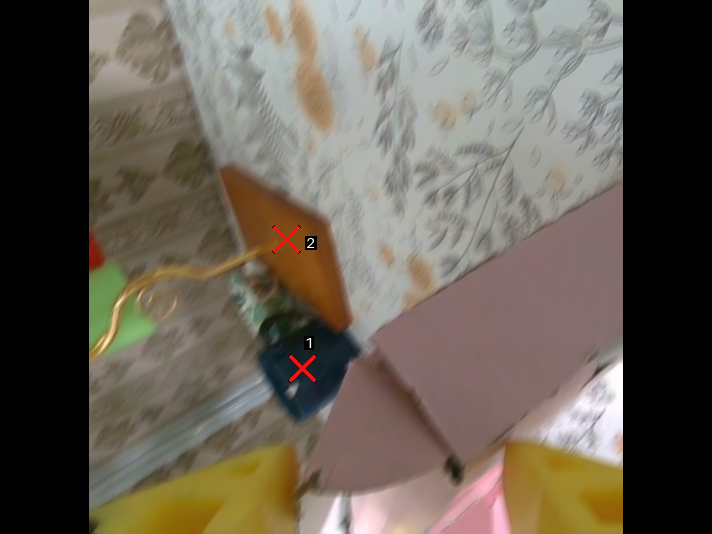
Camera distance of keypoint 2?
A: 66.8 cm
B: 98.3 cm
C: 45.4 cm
C
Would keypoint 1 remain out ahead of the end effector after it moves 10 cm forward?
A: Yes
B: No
A
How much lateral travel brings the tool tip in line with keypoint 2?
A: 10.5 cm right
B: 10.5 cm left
B
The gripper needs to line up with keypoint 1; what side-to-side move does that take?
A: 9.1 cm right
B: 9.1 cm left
B
